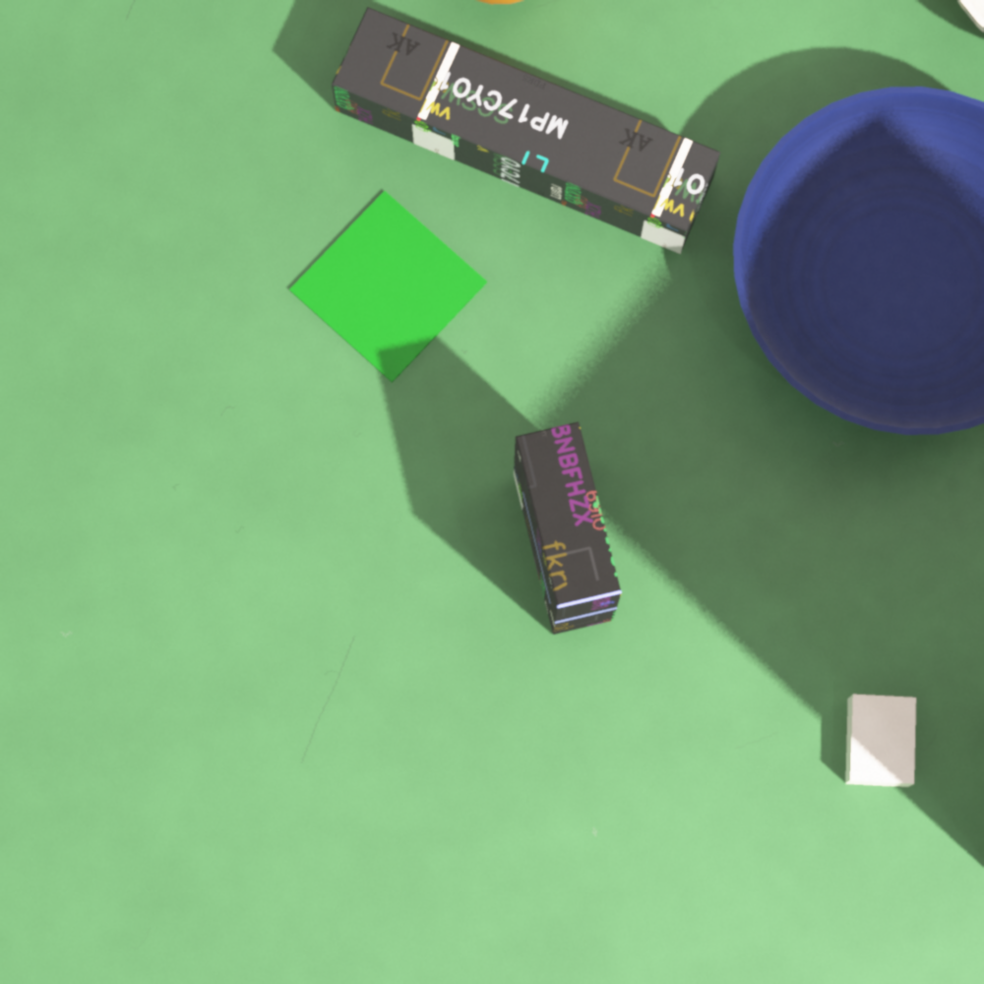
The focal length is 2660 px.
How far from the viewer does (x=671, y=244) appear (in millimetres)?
1254

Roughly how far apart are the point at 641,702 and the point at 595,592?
0.314 ft

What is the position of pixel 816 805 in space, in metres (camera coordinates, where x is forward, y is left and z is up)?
(1.213, -0.148, -0.143)

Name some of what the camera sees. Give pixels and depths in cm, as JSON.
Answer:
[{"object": "block", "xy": [881, 740], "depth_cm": 120.1}, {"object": "bowl", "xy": [873, 259], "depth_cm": 125.8}]

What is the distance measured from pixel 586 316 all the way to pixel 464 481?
0.098m

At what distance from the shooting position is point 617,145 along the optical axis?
123.2 cm

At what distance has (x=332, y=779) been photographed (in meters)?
1.215

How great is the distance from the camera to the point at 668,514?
1239 millimetres

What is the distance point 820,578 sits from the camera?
1.233 meters

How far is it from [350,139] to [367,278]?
0.070m

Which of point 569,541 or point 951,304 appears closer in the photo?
point 569,541

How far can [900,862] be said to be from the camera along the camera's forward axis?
1.208 metres

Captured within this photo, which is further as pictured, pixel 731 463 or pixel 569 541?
pixel 731 463

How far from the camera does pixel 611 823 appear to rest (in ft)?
3.974

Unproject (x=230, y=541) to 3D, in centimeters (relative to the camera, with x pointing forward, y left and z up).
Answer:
(123.6, 12.1, -2.3)

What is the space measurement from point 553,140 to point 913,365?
0.199m

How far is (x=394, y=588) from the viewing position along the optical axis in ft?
4.042
